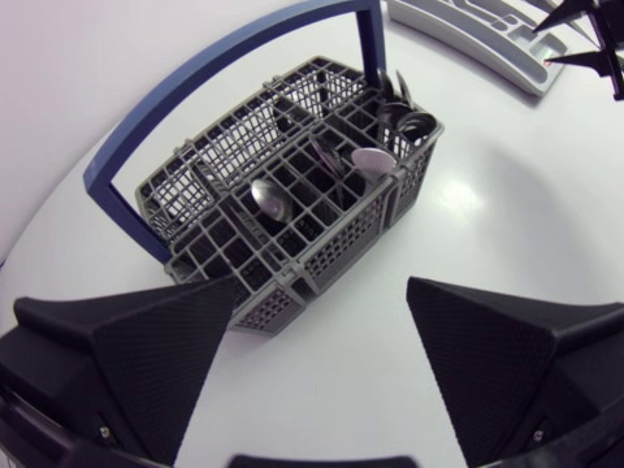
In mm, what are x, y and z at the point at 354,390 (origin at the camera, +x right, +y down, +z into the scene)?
(38, 146, 244)

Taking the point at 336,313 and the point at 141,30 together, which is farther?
the point at 141,30

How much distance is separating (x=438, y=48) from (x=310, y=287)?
46.5cm

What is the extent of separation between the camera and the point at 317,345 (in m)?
0.266

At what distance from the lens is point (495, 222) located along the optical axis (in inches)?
11.07

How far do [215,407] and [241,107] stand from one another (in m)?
0.290

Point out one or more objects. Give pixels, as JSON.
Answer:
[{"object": "basket", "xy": [347, 254]}]

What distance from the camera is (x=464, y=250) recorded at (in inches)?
10.91

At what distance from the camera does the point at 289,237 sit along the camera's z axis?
0.609ft

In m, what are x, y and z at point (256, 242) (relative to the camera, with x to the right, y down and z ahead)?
(-0.035, 0.006, 0.183)

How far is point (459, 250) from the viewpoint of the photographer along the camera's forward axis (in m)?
0.278

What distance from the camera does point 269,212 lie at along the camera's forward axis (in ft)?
0.569

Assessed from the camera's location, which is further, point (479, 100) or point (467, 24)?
point (467, 24)

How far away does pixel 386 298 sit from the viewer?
27.3 centimetres

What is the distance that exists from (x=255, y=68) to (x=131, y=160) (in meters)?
0.259

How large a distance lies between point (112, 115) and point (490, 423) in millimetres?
647

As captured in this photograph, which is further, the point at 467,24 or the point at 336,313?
the point at 467,24

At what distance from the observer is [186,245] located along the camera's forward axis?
7.43 inches
